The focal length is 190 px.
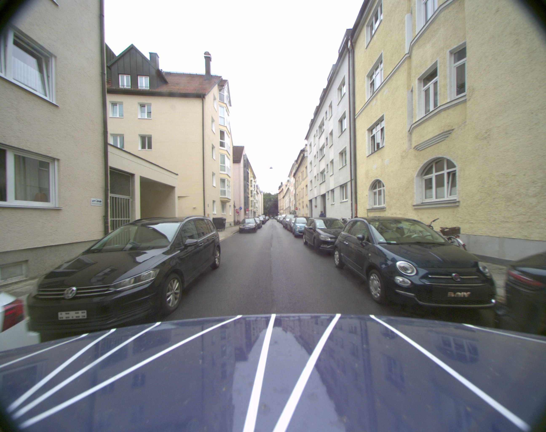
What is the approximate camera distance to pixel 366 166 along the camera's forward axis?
11.8 meters

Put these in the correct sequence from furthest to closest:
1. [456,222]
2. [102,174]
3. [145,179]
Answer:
[145,179] > [102,174] > [456,222]

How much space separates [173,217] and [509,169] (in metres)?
13.5

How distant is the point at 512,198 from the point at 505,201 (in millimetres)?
149

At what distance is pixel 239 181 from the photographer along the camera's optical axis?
36022 mm

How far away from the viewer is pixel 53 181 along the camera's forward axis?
511cm

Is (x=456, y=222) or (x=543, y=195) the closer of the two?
(x=543, y=195)

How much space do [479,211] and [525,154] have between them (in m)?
1.59

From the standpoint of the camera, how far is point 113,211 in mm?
7874

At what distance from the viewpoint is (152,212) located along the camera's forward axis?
1142 cm

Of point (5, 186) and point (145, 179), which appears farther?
point (145, 179)

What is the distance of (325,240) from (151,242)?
5598 mm

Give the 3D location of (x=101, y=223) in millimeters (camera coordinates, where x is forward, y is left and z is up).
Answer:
(6375, 5728, -189)

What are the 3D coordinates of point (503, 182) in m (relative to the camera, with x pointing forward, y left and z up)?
(4.79, -5.72, 0.89)

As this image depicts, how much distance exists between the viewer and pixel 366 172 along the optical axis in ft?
38.5

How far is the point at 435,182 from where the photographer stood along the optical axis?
701 centimetres

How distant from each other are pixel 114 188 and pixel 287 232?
13801mm

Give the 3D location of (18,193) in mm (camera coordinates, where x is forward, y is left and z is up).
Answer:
(4763, 6347, 605)

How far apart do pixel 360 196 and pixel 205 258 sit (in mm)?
10965

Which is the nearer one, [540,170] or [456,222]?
[540,170]

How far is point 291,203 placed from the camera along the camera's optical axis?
62.3m

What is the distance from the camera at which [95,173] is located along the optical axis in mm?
6251

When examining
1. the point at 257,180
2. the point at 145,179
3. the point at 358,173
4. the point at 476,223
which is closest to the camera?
the point at 476,223
